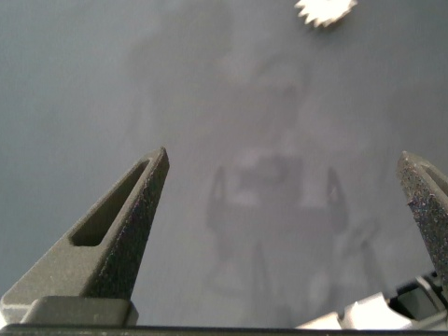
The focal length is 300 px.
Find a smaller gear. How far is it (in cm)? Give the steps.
Pixel: (323, 14)
Endpoints: (299, 13), (347, 13)
Apparent size = 347 - 299 = 48 px
True size ~ 4.2 cm
Depth = focal length * true size / apparent size = 300 * 4.2 / 48 = 26.2 cm
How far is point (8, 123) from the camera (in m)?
0.285
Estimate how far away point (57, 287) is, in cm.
6.5
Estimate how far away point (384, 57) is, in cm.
27.8
